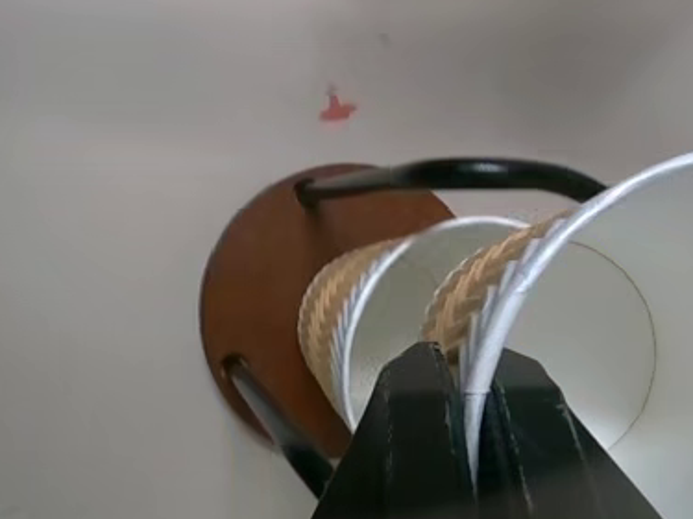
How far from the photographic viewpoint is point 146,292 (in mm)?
250

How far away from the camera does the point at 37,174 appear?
241 mm

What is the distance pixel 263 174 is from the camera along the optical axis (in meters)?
0.261

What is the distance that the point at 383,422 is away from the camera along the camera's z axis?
71 millimetres

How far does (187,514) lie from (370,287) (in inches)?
4.45

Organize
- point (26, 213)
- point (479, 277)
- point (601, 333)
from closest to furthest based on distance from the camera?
1. point (479, 277)
2. point (601, 333)
3. point (26, 213)

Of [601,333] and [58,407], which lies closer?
[601,333]

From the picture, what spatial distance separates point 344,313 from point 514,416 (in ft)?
0.457

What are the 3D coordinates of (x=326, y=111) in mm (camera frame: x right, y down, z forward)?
(-7, -53, 266)

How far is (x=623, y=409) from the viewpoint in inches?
5.76

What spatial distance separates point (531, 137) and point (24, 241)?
0.620 feet

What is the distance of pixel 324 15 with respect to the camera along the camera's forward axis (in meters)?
0.265

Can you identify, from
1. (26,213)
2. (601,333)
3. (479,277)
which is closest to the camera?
(479,277)

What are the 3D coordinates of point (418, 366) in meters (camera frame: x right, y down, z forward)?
(0.008, 0.012, 0.080)

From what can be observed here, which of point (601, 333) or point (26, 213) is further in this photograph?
point (26, 213)

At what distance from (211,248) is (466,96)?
0.369ft

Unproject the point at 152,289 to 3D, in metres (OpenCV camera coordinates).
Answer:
(-0.066, 0.010, 0.250)

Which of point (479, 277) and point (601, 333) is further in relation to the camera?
point (601, 333)

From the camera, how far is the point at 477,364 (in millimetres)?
77

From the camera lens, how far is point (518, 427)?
6.9 centimetres

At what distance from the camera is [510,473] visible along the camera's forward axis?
0.066 metres

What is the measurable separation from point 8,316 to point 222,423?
79mm
